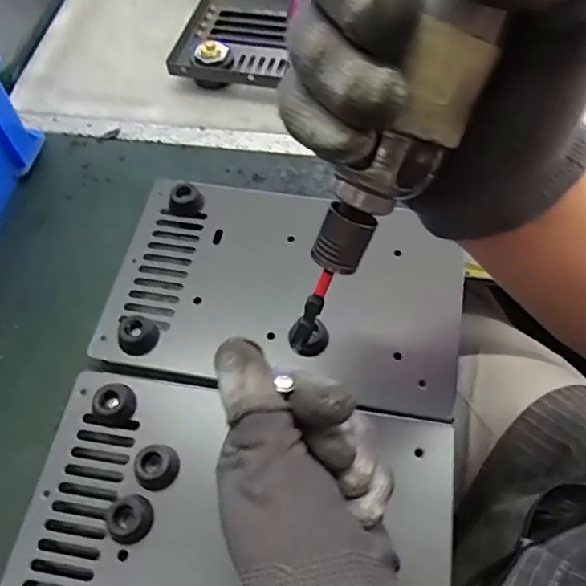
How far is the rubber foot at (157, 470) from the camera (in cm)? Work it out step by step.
Edges: (157, 444), (157, 491)
True span ~ 2.6 cm
Span in pixels = 491 - 444 = 47 px
Focal length ~ 560 px
Depth = focal length * true span / span in pixels = 560 * 2.6 / 47 = 31.0 cm
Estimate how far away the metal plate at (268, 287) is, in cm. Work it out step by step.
Edges: (118, 270), (459, 329)
True span ~ 23.1 cm
Span in pixels = sqrt((459 - 118)**2 + (329 - 270)**2) = 346 px
Depth = focal length * true span / span in pixels = 560 * 23.1 / 346 = 37.4 cm
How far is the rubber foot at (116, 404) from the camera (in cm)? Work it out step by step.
Edges: (91, 404), (136, 404)
True span ~ 2.7 cm
Span in pixels = 136 - 91 = 45 px
Depth = focal length * true span / span in pixels = 560 * 2.7 / 45 = 33.6 cm
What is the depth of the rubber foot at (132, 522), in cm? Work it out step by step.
Edges: (130, 494), (130, 545)
True span ~ 2.7 cm
Span in pixels = 545 - 494 = 51 px
Depth = focal length * true span / span in pixels = 560 * 2.7 / 51 = 29.6 cm
